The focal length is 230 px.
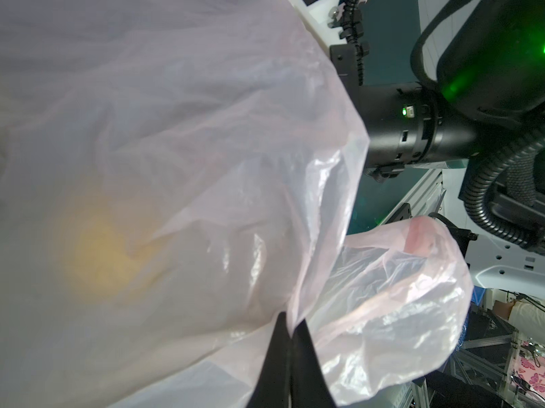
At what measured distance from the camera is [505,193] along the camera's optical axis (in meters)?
0.13

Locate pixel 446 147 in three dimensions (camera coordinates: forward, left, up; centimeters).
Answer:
(13.6, -11.0, 3.4)

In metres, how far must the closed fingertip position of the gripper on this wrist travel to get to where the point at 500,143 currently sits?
0.15

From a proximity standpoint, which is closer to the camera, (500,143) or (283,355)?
(283,355)

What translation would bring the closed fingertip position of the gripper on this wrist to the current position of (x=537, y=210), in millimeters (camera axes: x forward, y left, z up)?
(32, -154, 45)

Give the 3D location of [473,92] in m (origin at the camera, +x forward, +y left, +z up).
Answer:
(0.112, -0.107, 0.055)

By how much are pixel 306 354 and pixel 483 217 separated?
150 mm

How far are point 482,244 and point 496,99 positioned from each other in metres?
0.31

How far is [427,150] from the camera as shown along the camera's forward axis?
13.9cm

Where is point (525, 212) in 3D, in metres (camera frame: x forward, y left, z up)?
(0.130, -0.157, -0.005)

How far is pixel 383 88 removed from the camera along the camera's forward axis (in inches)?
5.61

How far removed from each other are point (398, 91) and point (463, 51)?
3.7 cm

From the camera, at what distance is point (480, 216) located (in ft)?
0.46

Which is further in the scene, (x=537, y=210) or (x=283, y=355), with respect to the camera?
(x=537, y=210)

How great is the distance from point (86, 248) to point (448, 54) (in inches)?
10.92

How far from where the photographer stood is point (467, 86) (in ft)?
0.37

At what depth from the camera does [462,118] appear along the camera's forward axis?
0.13 metres

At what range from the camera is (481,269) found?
0.31 metres

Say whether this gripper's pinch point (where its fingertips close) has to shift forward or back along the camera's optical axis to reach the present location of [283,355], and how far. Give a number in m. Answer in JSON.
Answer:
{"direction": "back", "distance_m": 0.021}

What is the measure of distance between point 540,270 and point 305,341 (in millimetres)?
378

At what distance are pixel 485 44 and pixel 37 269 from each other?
302 mm

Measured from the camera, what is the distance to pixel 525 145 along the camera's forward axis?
0.11m

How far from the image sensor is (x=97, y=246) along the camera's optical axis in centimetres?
19.4
